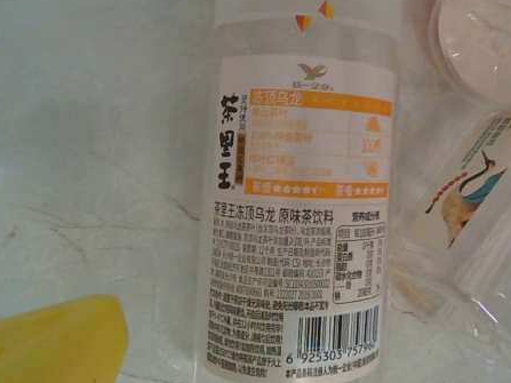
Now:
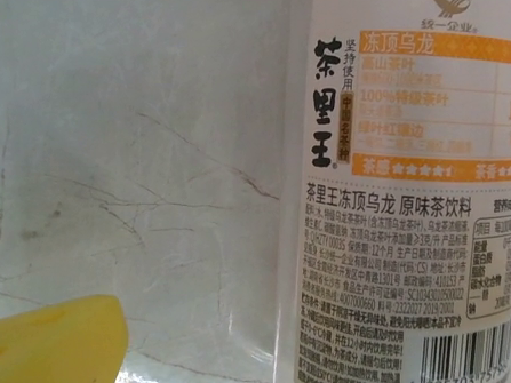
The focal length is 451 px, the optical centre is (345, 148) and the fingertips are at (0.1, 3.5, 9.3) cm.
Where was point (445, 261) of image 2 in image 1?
[314, 258]
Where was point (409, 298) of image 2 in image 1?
[287, 287]
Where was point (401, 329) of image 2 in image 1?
[281, 311]
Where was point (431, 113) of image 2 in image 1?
[300, 148]
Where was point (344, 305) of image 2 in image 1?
[239, 295]
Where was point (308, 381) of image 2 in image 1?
[213, 360]
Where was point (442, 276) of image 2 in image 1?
[312, 269]
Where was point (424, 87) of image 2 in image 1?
[295, 129]
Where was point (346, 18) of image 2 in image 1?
[242, 80]
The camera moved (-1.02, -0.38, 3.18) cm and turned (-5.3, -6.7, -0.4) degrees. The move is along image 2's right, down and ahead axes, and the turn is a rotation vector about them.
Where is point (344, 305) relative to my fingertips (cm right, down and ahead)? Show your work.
Same point in image 1: (239, 295)
Lens distortion: small
Corrected for the turn = (239, 295) rotated by (5.3, 6.7, 0.4) degrees = (295, 247)
Shift in y = 247 - 305 = -58 px
Pixels from centre = 247 - 148 = 99 px
Depth = (focal length × move down - pixels from centre × move ahead) / shift = (451 × (-0.38) - 99 × 3.18) / (-58) = (-171.38 - 314.82) / (-58) = -486.2 / (-58) = 8.4 cm
Right of the camera = (x - centre x) × depth / focal length = (344 - 345) × 8.4 / 451 = 0.0 cm
Down from the camera = (y - centre y) × depth / focal length = (305 - 148) × 8.4 / 451 = 2.9 cm
Offset = (right, down, depth) - fingertips = (0.0, 2.9, 8.4) - (0.1, 3.5, 9.3) = (-0.1, -0.6, -0.9) cm
Would closing now pinch that exact spot? yes
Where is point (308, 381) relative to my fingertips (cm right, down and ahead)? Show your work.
Same point in image 1: (213, 360)
Lens distortion: small
Corrected for the turn = (213, 360) rotated by (5.3, 6.7, 0.4) degrees = (271, 306)
Shift in y = 306 - 381 = -75 px
Pixels from centre = 306 - 148 = 158 px
Depth = (focal length × move down - pixels from centre × move ahead) / shift = (451 × (-0.38) - 158 × 3.18) / (-75) = (-171.38 - 502.44) / (-75) = -673.82 / (-75) = 9.0 cm
Right of the camera = (x - centre x) × depth / focal length = (308 - 345) × 9.0 / 451 = -0.7 cm
Down from the camera = (y - centre y) × depth / focal length = (381 - 148) × 9.0 / 451 = 4.6 cm
Offset = (right, down, depth) - fingertips = (-0.7, 4.6, 9.0) - (0.1, 3.5, 9.3) = (-0.8, 1.1, -0.3) cm
Would closing now pinch that exact spot? yes
